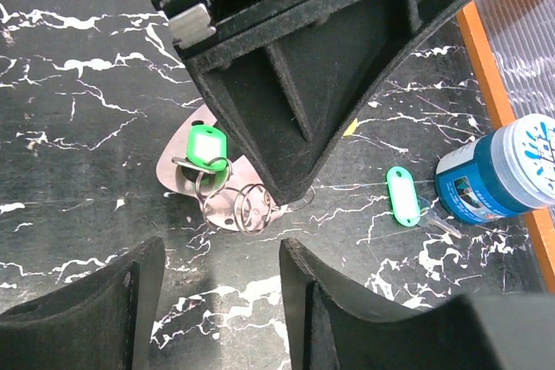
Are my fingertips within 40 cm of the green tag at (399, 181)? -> yes
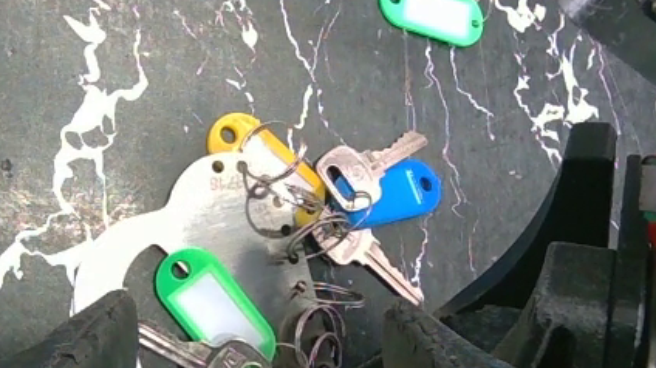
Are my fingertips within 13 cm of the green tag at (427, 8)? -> no
